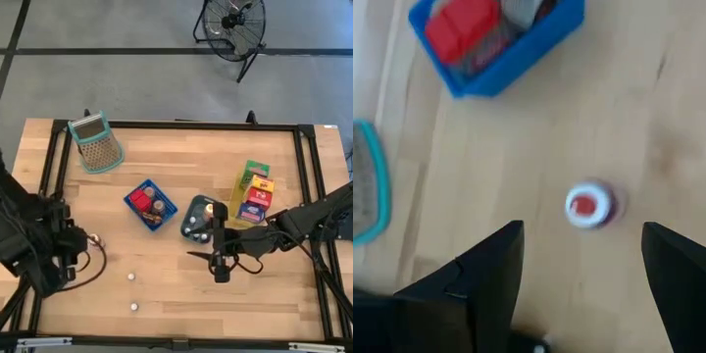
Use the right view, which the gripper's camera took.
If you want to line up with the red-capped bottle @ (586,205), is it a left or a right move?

right

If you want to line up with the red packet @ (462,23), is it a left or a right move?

left

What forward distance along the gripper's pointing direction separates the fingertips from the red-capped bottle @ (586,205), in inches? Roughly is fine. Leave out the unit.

4

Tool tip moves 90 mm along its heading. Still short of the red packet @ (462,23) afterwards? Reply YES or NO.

YES

